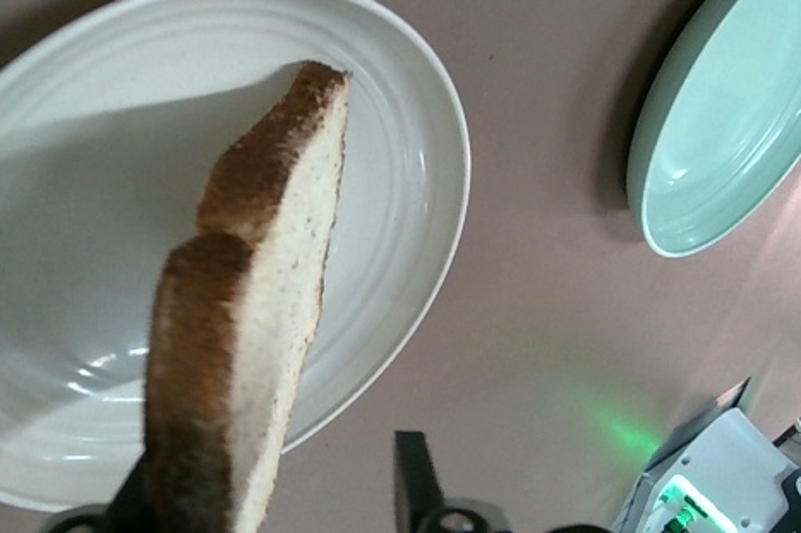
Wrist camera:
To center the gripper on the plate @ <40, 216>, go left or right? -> Left for the plate @ <40, 216>.
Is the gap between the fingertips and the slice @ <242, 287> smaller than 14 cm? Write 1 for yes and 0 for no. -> 1
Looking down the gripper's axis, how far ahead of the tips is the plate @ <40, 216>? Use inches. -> Something like 1.2 in.
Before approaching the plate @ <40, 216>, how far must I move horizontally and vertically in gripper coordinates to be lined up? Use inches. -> It's 2.9 in to the left and 2.4 in up in the gripper's frame.
